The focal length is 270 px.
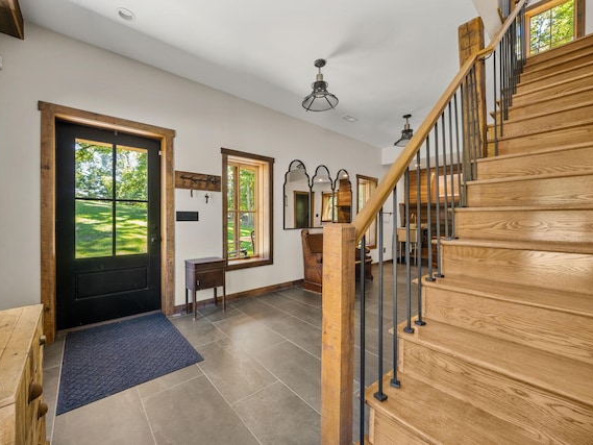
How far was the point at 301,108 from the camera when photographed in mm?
4200

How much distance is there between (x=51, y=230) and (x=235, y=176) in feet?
7.28

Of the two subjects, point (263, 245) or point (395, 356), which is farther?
point (263, 245)

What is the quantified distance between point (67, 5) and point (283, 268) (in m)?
3.82

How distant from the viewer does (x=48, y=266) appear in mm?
2378

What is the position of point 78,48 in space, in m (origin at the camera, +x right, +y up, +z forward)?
(-2.17, 1.73, 2.57)

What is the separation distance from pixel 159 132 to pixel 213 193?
0.93 meters

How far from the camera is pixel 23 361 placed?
2.71 feet

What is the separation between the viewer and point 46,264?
2369mm

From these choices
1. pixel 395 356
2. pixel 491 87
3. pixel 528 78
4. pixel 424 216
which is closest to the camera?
pixel 395 356

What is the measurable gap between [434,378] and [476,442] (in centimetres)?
29

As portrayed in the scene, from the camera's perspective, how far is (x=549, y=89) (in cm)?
240

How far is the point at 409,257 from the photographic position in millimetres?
1309

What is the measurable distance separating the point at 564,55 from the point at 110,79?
4723mm

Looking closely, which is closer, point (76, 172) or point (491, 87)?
point (76, 172)

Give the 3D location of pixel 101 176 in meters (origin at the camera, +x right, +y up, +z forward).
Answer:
(-2.11, 0.49, 2.79)

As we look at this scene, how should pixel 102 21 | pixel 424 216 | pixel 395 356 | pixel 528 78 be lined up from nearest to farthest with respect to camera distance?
pixel 395 356, pixel 102 21, pixel 528 78, pixel 424 216

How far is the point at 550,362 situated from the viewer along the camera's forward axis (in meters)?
1.05

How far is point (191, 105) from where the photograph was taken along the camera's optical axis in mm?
3316

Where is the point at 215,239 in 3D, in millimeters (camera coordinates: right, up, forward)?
(-1101, -225, 3525)

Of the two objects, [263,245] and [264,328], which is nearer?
[264,328]

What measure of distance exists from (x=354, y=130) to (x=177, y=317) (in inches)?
175

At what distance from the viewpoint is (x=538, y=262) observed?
1.36m
